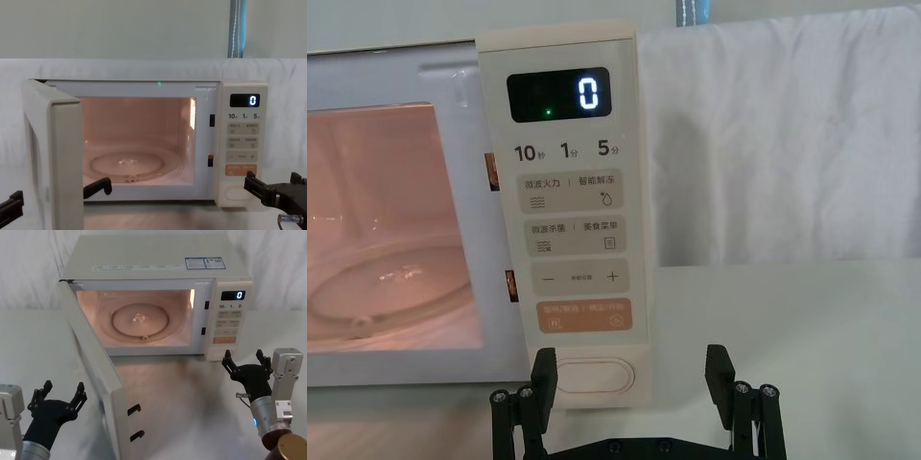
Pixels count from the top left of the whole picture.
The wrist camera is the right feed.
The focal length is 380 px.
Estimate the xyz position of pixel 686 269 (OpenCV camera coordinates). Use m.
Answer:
(0.095, 0.047, 0.489)

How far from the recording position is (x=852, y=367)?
0.998ft

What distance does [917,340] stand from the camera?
330mm

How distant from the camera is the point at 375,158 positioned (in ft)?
1.657

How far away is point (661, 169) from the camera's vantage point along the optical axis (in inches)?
21.43

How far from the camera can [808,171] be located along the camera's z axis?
52.8 cm

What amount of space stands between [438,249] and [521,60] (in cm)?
35.9

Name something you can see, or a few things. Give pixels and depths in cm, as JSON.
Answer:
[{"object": "button", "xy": [593, 375], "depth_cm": 25.0}]

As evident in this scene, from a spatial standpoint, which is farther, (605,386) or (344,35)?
(344,35)

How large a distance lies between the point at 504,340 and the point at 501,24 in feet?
2.076

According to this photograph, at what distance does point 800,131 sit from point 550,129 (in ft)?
1.425

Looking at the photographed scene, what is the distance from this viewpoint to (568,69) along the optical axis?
0.620 feet

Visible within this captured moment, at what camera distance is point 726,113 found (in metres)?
0.513

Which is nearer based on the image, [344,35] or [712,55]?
[712,55]

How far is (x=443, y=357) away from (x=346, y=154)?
1.230ft

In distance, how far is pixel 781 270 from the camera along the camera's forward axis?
0.470 m

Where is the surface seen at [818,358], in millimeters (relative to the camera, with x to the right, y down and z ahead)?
(173, 107, 315)

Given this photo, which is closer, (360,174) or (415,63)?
(415,63)
